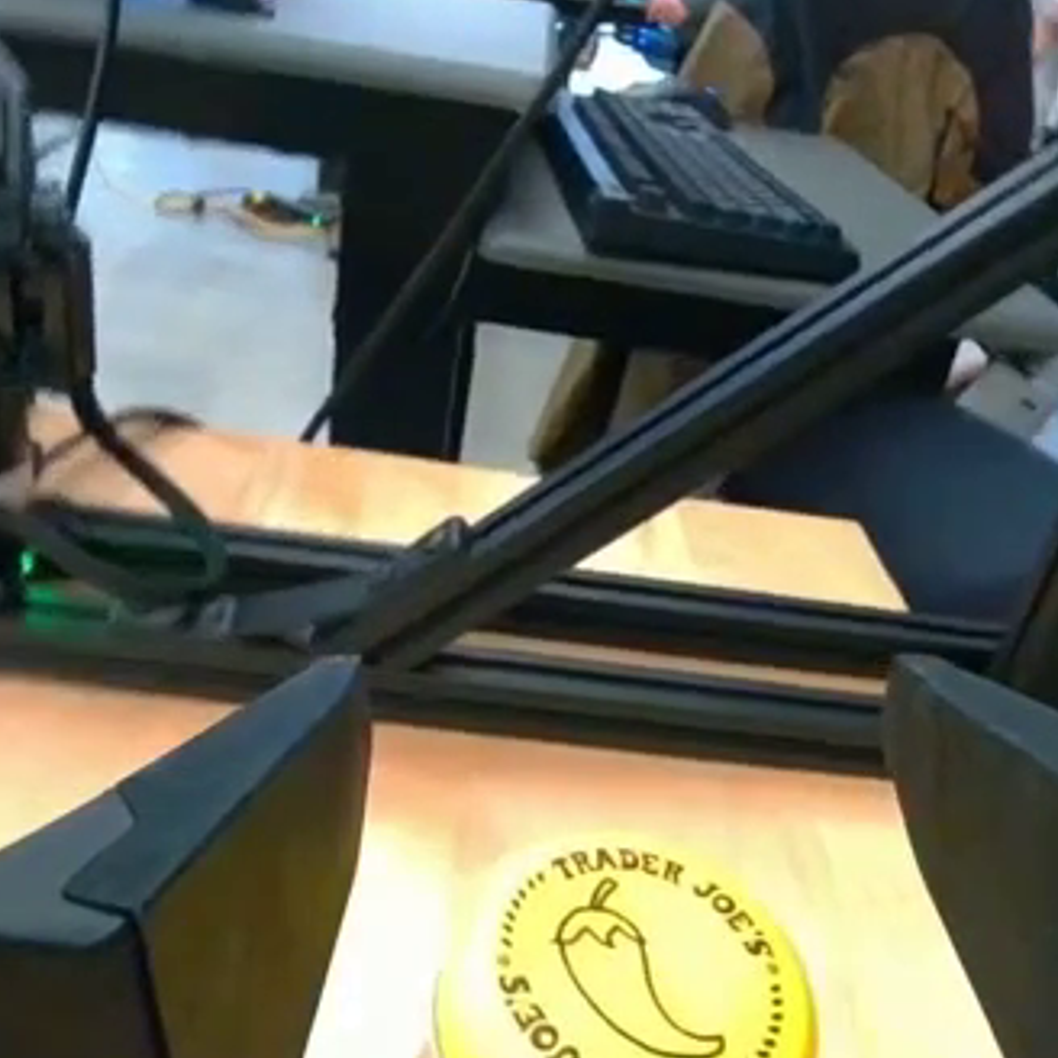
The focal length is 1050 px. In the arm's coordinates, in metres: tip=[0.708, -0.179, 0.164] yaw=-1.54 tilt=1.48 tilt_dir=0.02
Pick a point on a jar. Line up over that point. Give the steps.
Jar: pixel (630, 985)
Going straight down, the gripper lands at: (557, 988)
Error right in the image ≈ 0.009 m
Error up in the image ≈ 0.001 m
Image right, in the arm's axes = (cos(yaw), sin(yaw)) = (cos(-1.54), sin(-1.54)) = (0.031, -1.000)
Image up, in the arm's axes = (-sin(yaw), cos(yaw)) = (1.000, 0.031)
Move = error right × image right + error up × image up = 0.009 × (0.031, -1.000) + 0.001 × (1.000, 0.031) = (0.001, -0.009) m
New position = tip + move = (0.708, -0.179) + (0.001, -0.009) = (0.709, -0.188) m
Length of the move = √(0.001² + (-0.009)²) = 0.009 m
Lined up to begin with (within 0.02 m)? 0.009 < 0.02, so yes
